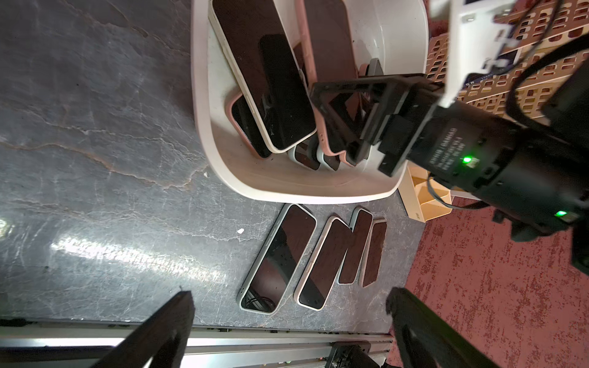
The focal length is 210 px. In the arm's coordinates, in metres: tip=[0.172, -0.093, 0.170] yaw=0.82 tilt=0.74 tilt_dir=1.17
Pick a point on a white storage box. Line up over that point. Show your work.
White storage box: pixel (387, 23)
Where the gripper would land: (191, 205)
Offset right in the picture ≈ 0.326 m
Offset up in the picture ≈ 0.233 m
Picture right, in the arm's axes = (cos(yaw), sin(yaw)) = (cos(0.82), sin(0.82)) = (0.682, 0.731)
Picture up, in the arm's axes = (-sin(yaw), cos(yaw)) = (-0.731, 0.682)
Move = offset right · picture right + offset up · picture up = 0.326 · (0.682, 0.731) + 0.233 · (-0.731, 0.682) = (0.052, 0.397) m
Goal = tip + move = (0.172, -0.093) + (0.052, 0.397) = (0.224, 0.304) m
Length of the move = √(0.052² + 0.397²) = 0.400 m
Lined up before moving (within 0.02 m)? 0.400 ≥ 0.02, so no
